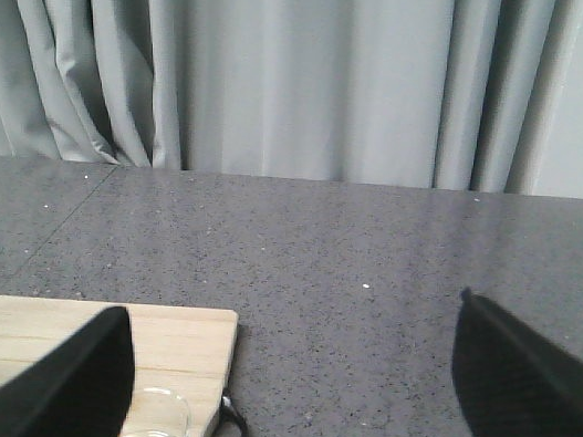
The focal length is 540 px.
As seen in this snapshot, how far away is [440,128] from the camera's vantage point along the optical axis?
2.312 ft

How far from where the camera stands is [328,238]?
1.980 feet

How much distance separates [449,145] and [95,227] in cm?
44.8

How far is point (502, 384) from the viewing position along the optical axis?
3.75 inches

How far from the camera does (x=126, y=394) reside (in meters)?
0.111

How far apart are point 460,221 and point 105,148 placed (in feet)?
1.564

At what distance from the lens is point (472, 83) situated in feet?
2.157

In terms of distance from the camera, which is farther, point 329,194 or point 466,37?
point 329,194

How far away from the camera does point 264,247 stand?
0.580m

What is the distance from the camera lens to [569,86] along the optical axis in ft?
2.152

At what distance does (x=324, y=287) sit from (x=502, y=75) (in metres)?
0.367

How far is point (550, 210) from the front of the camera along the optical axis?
2.265 ft

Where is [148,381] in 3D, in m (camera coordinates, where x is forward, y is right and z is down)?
(0.381, -0.098, 0.111)

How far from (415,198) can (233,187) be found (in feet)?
0.778

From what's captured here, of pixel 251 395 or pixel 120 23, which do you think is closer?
pixel 251 395

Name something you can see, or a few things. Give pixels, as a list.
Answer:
- thin black cord (233, 420)

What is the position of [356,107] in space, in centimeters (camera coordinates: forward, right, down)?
(70.2, 8.6, -14.5)

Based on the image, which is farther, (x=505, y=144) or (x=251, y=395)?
(x=505, y=144)
